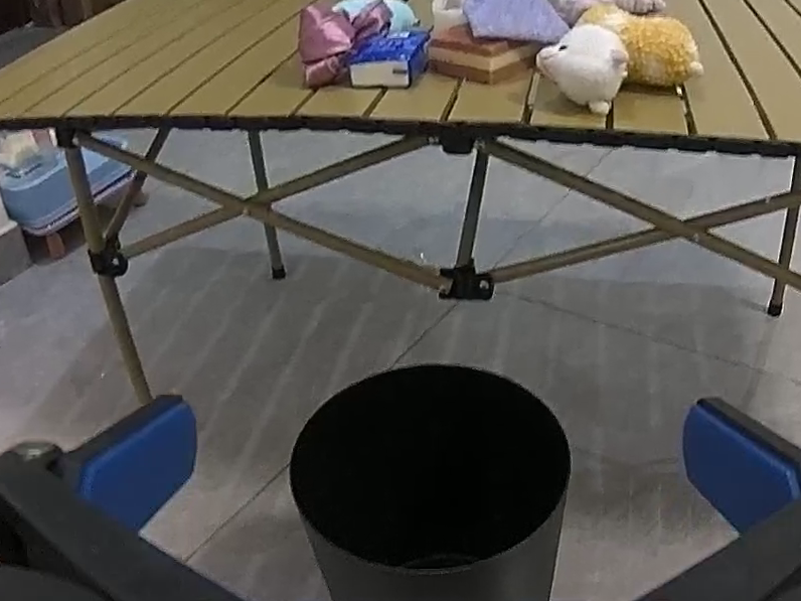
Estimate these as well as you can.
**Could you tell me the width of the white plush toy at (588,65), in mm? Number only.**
57

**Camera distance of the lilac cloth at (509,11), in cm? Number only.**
60.7

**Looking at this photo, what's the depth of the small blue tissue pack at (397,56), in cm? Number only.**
59.5

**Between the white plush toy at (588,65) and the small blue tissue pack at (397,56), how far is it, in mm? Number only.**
161

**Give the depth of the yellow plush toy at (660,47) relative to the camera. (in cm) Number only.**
55.1

